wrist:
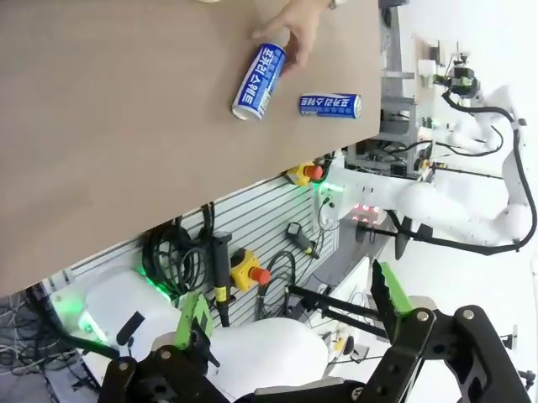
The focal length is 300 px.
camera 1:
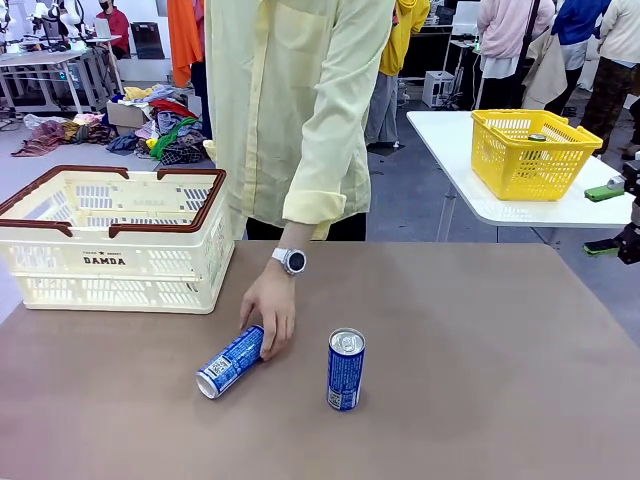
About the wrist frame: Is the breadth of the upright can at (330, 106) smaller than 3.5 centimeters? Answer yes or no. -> No.
